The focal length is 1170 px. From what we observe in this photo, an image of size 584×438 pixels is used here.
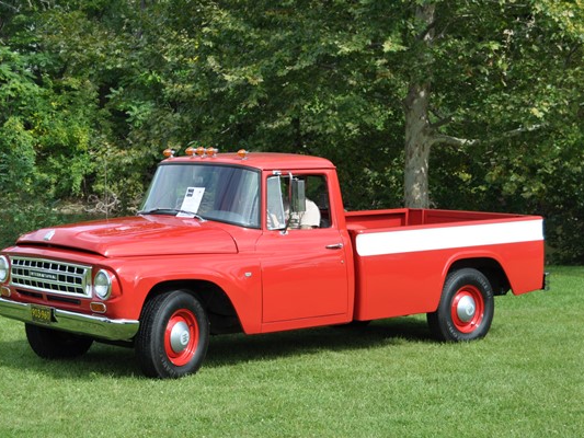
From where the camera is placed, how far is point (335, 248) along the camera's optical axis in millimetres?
11084

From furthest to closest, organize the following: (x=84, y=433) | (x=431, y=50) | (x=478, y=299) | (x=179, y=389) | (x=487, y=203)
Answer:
(x=487, y=203) > (x=431, y=50) > (x=478, y=299) > (x=179, y=389) > (x=84, y=433)

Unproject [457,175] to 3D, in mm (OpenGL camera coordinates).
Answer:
(3722, 974, -26483)

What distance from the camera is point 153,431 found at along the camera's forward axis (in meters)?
8.05

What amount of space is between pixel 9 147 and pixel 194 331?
113 ft

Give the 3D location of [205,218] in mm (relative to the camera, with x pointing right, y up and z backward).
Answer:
(-795, 5, -10781)

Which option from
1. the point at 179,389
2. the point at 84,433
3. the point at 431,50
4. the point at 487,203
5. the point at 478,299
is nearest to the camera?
the point at 84,433

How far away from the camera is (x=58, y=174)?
44.4m

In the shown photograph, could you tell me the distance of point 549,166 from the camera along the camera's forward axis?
22.9 meters

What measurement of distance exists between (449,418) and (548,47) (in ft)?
48.2

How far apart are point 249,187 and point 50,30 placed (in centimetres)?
1956

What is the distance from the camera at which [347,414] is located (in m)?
8.58

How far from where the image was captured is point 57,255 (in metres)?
10.0

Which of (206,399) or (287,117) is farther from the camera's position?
(287,117)

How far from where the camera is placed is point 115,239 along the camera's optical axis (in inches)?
391

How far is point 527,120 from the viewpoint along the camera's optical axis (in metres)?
20.5

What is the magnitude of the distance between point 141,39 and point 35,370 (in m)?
15.8

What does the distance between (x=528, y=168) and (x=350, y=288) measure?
1341cm

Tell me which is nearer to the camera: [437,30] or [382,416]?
[382,416]

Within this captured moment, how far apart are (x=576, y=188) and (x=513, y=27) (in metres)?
5.12

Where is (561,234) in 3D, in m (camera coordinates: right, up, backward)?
(5.97, -0.35, -26.09)

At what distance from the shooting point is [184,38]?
23.8 m

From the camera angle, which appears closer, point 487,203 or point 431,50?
point 431,50
